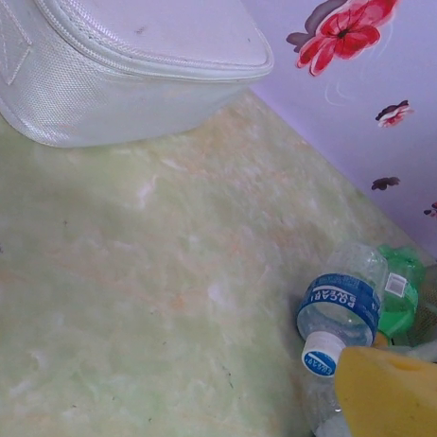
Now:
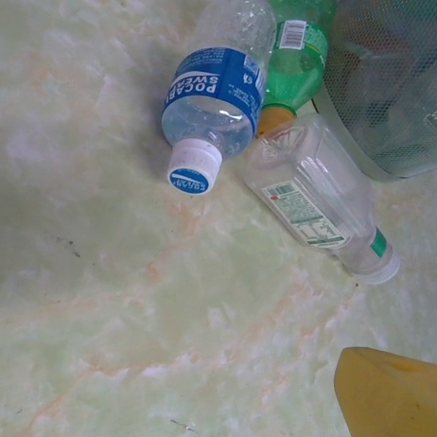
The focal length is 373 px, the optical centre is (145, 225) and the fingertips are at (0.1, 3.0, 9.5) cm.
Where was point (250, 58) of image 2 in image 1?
[375, 292]
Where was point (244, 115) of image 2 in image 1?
[370, 331]
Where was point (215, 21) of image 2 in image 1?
[348, 257]
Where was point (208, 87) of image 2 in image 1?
[349, 302]
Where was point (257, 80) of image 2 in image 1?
[379, 309]
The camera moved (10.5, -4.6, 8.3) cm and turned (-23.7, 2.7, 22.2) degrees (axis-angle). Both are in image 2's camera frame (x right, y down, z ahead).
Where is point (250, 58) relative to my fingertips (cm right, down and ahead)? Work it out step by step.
Match in image 1: (375, 292)
Lens distortion: small
Corrected for the turn = (375, 292) rotated by (23.7, -2.7, -22.2) degrees = (343, 46)
Parallax in x = 343 - 250 = 93 px
Pixels from centre = 343 - 145 = 198 px
Depth = (focal length * move right - pixels from centre * move ahead) / parallax = (373 * 10.5 - 198 * 8.3) / 93 = (3916.5 - 1643.4) / 93 = 2273.1 / 93 = 24.4 cm
Right of the camera = (x - centre x) * depth / focal length = (250 - 145) * 24.4 / 373 = 6.9 cm
Down from the camera = (y - centre y) * depth / focal length = (58 - 225) * 24.4 / 373 = -10.9 cm
Offset = (right, down, depth) - fingertips = (6.9, -10.9, 24.4) - (0.1, 3.0, 9.5) = (6.8, -13.9, 14.9) cm
Is that point where the fingertips would close? no
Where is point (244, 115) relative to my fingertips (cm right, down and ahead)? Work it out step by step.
Match in image 1: (370, 331)
Lens distortion: small
Corrected for the turn = (370, 331) rotated by (23.7, -2.7, -22.2) degrees = (344, 88)
Parallax in x = 344 - 244 = 100 px
Pixels from centre = 344 - 145 = 199 px
Depth = (focal length * move right - pixels from centre * move ahead) / parallax = (373 * 10.5 - 199 * 8.3) / 100 = (3916.5 - 1651.7) / 100 = 2264.8 / 100 = 22.6 cm
Right of the camera = (x - centre x) * depth / focal length = (244 - 145) * 22.6 / 373 = 6.0 cm
Down from the camera = (y - centre y) * depth / focal length = (115 - 225) * 22.6 / 373 = -6.7 cm
Offset = (right, down, depth) - fingertips = (6.0, -6.7, 22.6) - (0.1, 3.0, 9.5) = (5.9, -9.7, 13.1) cm
Is that point where the fingertips would close? no
